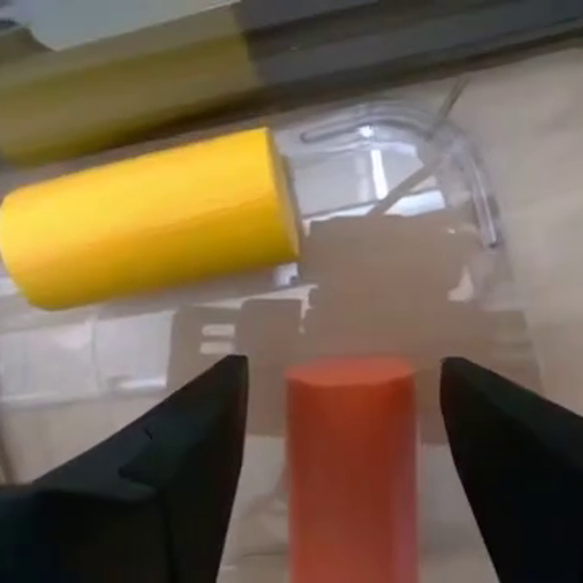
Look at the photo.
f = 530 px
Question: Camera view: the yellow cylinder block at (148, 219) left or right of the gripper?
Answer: Left.

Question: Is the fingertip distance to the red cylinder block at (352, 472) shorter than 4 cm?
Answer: Yes.

